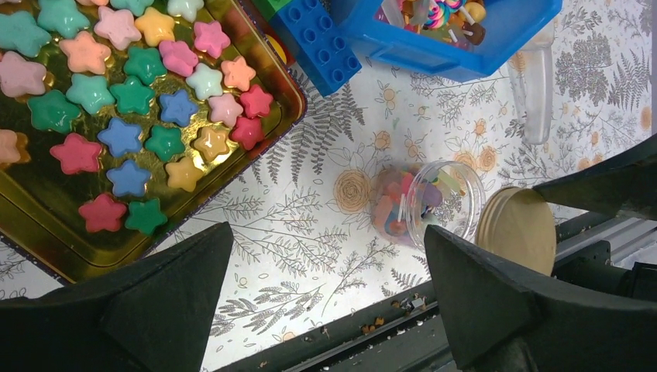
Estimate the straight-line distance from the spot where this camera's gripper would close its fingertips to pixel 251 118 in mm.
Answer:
129

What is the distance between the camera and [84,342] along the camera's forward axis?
62 millimetres

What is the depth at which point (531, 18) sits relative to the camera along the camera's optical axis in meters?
0.259

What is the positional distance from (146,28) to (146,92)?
40 mm

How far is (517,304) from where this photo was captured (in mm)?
75

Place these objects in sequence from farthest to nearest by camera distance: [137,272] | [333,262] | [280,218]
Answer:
[333,262] → [280,218] → [137,272]

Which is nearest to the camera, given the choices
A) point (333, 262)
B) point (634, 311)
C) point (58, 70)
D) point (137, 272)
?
point (634, 311)

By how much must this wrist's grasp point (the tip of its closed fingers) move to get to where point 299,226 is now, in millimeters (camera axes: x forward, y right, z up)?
(132, -24, -13)

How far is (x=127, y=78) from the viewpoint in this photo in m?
0.203

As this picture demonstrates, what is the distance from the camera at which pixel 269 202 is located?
267 mm

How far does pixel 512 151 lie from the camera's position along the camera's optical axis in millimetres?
410

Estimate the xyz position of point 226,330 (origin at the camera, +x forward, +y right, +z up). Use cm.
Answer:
(25.8, -8.1, -11.0)

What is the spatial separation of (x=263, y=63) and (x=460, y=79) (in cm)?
19.1

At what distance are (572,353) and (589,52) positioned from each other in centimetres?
58.3

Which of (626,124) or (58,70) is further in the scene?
(626,124)

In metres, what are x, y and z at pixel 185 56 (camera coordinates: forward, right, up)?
(0.214, -0.094, 0.086)

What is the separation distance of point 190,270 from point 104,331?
41 mm

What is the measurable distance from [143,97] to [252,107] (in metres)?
0.069

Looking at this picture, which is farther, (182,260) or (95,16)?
(95,16)

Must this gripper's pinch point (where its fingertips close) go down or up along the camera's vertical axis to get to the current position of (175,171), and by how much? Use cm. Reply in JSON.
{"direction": "up", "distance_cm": 3.1}

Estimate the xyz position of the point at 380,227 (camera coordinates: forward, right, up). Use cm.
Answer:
(31.1, 4.6, -3.5)

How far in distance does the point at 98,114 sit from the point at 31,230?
0.076 meters

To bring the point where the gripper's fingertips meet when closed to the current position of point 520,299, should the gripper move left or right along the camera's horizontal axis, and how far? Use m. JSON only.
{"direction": "right", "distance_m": 0.045}

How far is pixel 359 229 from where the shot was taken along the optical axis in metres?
0.310

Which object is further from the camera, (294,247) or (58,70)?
(294,247)

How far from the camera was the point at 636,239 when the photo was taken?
587 millimetres

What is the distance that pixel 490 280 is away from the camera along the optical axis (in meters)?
0.088
